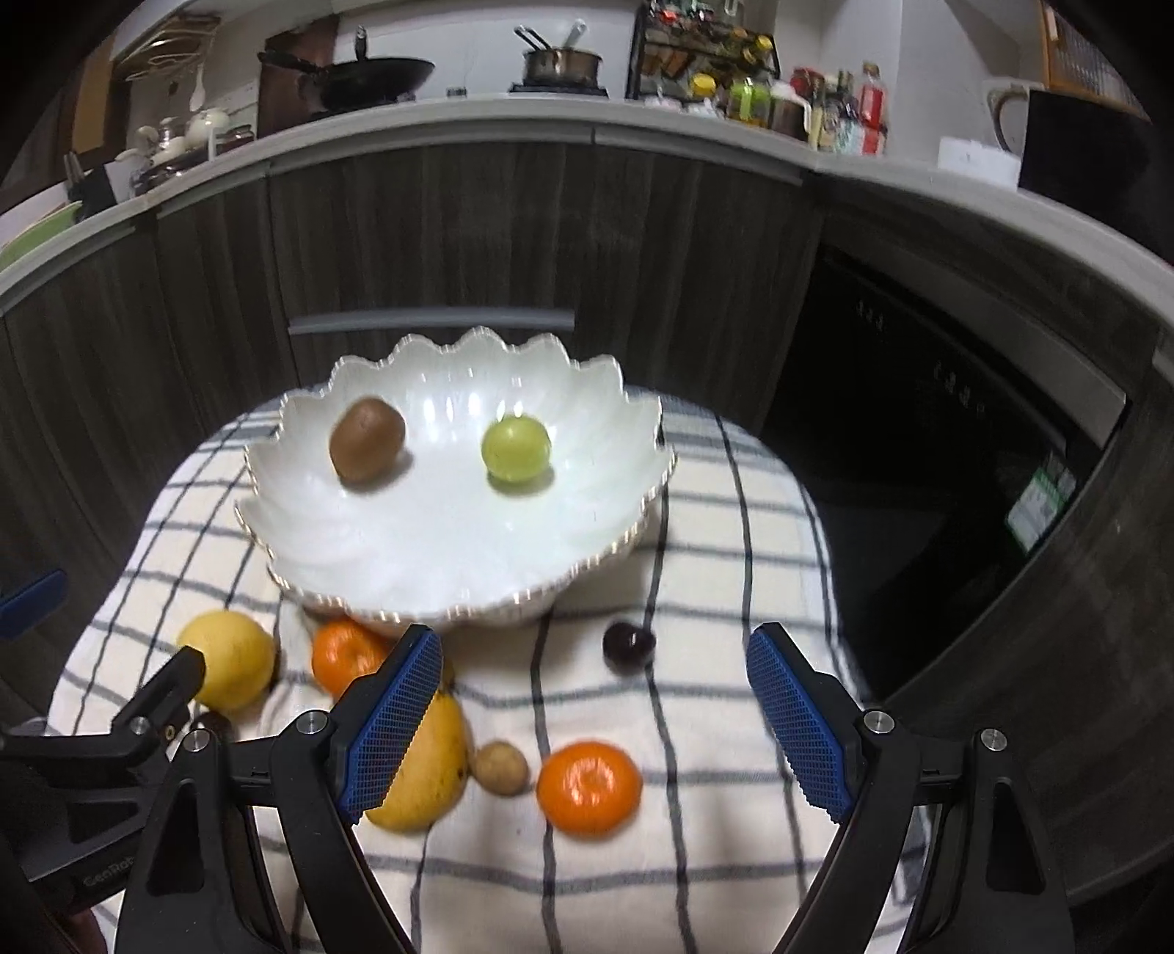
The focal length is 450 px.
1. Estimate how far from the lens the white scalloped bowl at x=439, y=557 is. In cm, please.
27.6 cm
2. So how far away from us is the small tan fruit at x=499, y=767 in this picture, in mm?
173 mm
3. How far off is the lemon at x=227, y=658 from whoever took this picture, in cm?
16.1 cm
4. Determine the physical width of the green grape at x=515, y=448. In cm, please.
4.8 cm
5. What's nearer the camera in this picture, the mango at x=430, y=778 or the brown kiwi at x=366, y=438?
The mango
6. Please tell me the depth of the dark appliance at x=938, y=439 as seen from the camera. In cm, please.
39.8 cm
